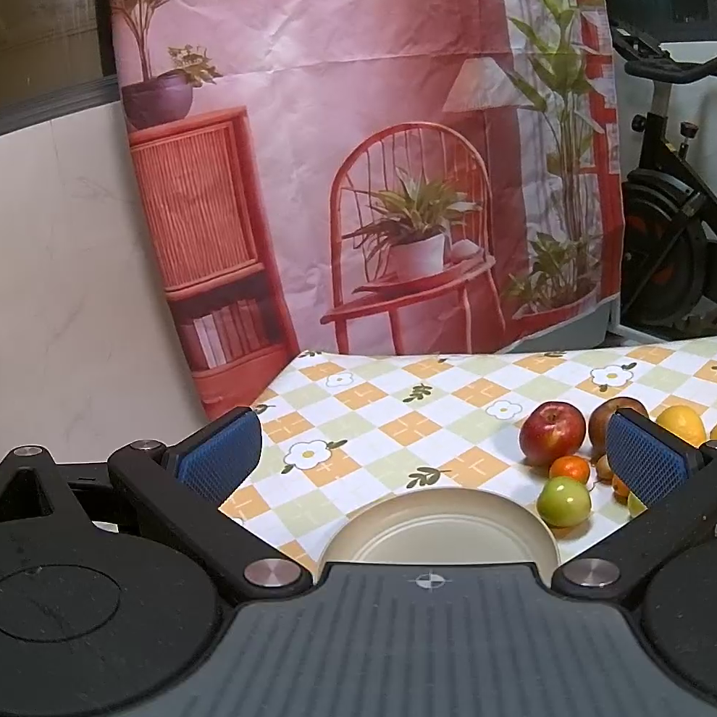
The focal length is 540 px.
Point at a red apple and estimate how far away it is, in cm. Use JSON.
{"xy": [552, 431], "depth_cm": 50.4}
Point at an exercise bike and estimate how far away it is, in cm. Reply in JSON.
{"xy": [686, 248], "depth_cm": 148.1}
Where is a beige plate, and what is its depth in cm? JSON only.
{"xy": [428, 526], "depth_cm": 46.1}
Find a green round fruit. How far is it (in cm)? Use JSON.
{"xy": [565, 500], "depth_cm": 43.0}
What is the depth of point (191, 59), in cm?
80.7
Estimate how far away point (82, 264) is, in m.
1.015
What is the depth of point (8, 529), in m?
0.055
